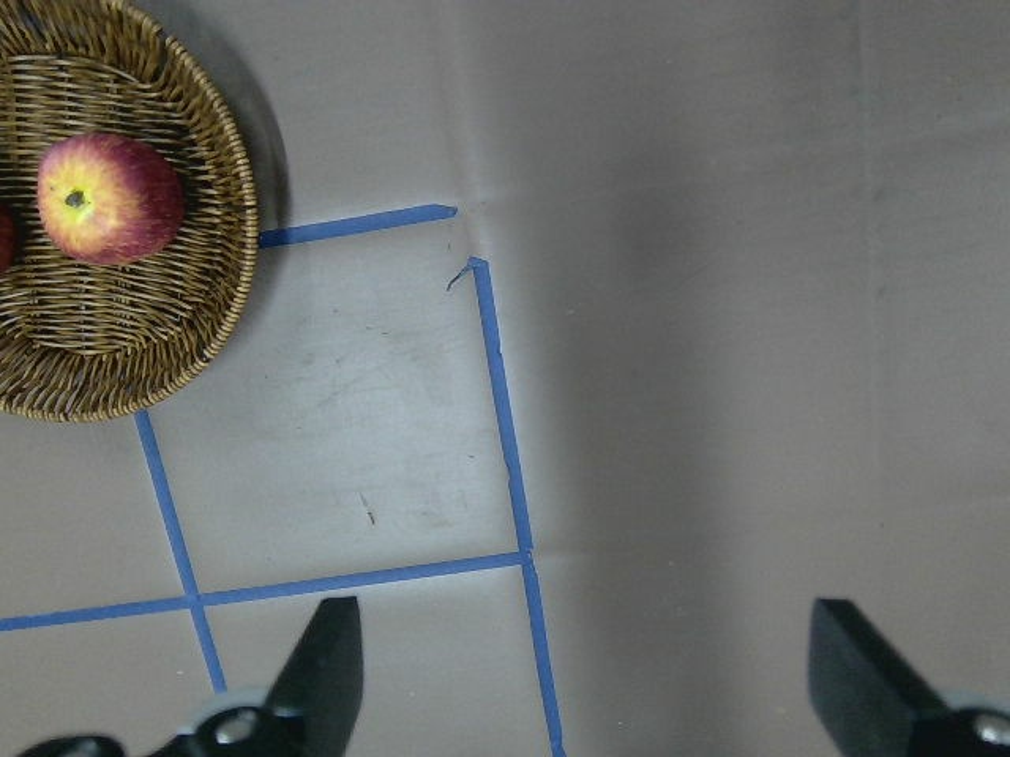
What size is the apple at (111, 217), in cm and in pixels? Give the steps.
Physical size ≈ 6.8 cm
Opposite edges: (111, 134), (111, 264)
Apparent size = 264 - 134 = 130 px
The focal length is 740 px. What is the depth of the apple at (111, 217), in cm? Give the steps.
Distance = focal length * physical size / apparent size = 740 * 6.8 / 130 = 38.7 cm
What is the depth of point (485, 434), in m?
0.486
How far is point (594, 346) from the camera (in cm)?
46.9
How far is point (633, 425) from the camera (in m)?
0.482
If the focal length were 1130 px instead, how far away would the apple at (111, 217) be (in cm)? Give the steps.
Distance = focal length * physical size / apparent size = 1130 * 6.8 / 130 = 59.1 cm
